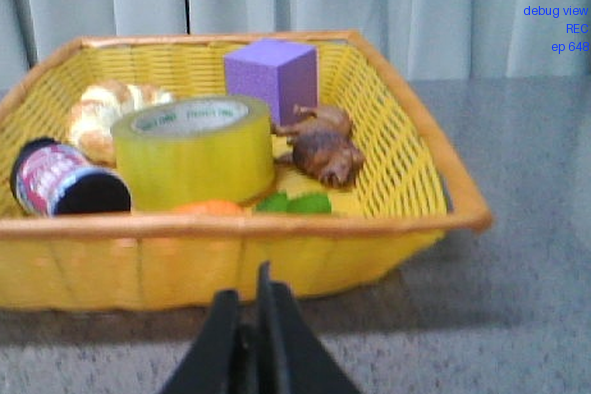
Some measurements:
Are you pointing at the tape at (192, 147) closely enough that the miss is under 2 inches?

no

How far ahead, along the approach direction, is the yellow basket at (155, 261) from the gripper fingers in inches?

6 inches

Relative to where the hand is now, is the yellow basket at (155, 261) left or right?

left

